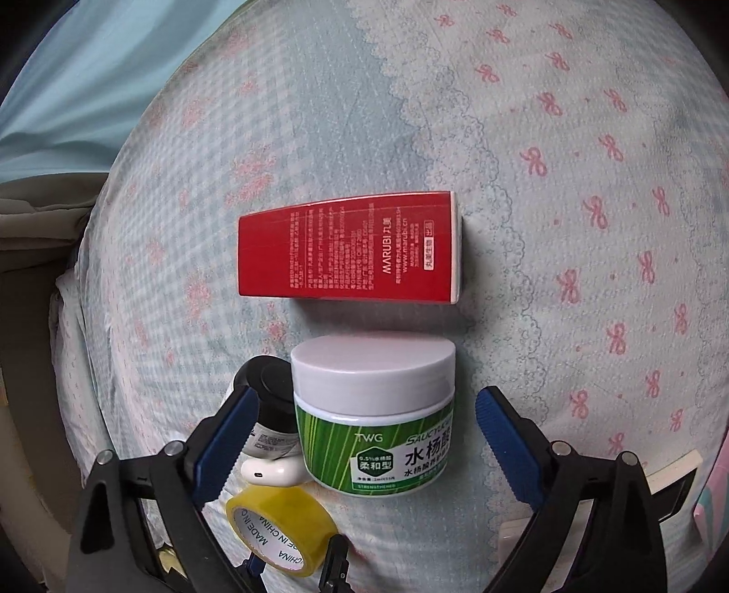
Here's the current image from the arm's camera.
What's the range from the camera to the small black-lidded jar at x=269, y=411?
about 135 millimetres
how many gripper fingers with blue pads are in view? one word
Two
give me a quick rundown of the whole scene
A gripper is open around a white-lidded tub with a green label, on patterned fabric with pink bows. A red box lies just beyond it, and a black-capped container and a yellow tape roll are off to the left. Light blue cloth is bunched in the upper left corner.
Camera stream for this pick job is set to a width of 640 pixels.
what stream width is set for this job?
The stream width is set to 640 pixels.
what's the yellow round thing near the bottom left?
a roll of tape
